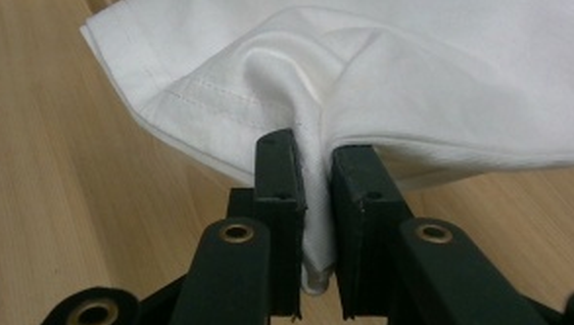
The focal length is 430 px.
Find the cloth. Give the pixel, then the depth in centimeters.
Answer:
[404, 28], 14.4 centimeters

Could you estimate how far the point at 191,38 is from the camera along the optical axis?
0.146 m

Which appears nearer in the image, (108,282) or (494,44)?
(494,44)

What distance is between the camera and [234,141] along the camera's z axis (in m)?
0.115

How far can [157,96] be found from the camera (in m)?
0.133

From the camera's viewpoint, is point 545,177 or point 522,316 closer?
point 522,316

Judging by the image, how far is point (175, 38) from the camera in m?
0.148

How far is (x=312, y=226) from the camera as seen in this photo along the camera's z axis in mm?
90

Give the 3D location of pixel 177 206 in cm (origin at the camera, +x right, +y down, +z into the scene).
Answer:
(-6.9, 2.7, 26.6)

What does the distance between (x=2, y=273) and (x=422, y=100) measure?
0.239m

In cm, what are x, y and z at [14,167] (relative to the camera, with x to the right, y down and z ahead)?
(-17.6, 0.3, 26.8)

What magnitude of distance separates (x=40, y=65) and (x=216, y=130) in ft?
0.882

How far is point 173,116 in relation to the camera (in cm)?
12.6

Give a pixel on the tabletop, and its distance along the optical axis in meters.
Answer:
(24, 157), 0.272 meters

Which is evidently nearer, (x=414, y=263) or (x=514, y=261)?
(x=414, y=263)

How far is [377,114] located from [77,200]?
0.218 meters

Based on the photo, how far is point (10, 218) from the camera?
25.0 centimetres

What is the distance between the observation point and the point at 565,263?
277 mm

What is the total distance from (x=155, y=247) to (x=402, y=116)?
186 millimetres
